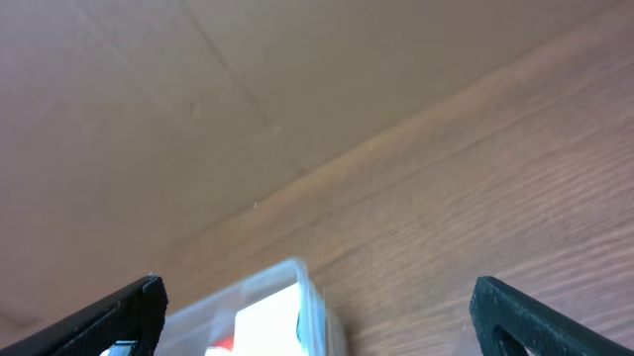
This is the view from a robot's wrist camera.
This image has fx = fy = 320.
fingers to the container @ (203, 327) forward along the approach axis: 19.8 centimetres.
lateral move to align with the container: 13.3 centimetres left.
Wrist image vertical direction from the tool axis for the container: Down.
